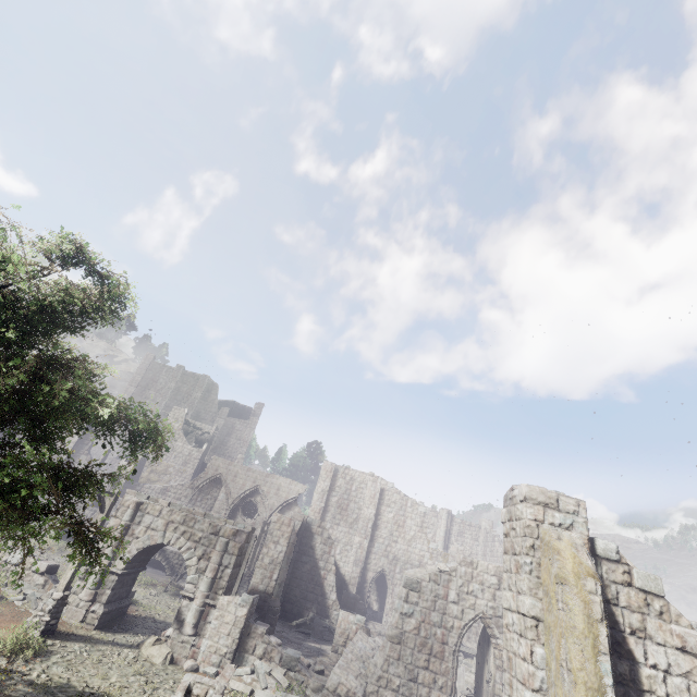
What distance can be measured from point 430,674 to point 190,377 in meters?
53.4

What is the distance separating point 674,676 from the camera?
657 cm

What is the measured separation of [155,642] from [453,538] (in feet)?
119

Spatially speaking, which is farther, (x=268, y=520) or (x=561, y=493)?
(x=268, y=520)

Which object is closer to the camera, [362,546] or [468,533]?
[362,546]

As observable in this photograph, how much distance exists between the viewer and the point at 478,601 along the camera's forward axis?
14.6 metres

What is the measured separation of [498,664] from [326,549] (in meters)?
13.0

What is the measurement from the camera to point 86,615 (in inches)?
552

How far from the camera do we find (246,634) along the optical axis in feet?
46.5

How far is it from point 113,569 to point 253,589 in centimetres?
703

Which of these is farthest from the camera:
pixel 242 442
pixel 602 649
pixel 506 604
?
pixel 242 442

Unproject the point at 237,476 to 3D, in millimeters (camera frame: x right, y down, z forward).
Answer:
(-11230, 13001, 35406)

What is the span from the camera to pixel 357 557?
105 feet

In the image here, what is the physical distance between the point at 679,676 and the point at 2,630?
1872 cm

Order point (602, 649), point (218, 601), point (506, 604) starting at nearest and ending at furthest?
1. point (602, 649)
2. point (506, 604)
3. point (218, 601)

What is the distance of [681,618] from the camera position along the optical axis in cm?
702

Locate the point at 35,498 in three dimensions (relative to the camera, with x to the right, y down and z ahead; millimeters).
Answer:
(-4661, 2229, 5188)

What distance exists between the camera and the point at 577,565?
21.6 feet

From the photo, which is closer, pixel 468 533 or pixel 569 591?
pixel 569 591

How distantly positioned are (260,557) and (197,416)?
40.9 meters

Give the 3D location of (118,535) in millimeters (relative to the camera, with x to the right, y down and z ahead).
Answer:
(-10188, 8261, 15414)

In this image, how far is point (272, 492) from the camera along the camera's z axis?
35.1 meters

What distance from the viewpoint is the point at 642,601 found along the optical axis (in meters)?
7.16
